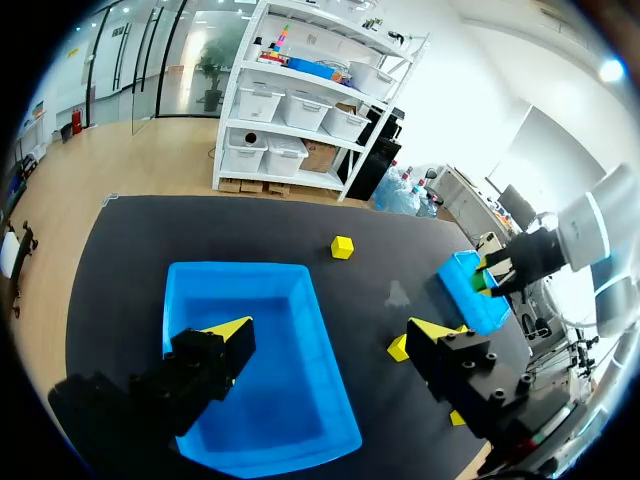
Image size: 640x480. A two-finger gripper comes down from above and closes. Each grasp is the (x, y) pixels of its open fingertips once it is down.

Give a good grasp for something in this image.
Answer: [[327, 240], [352, 262]]

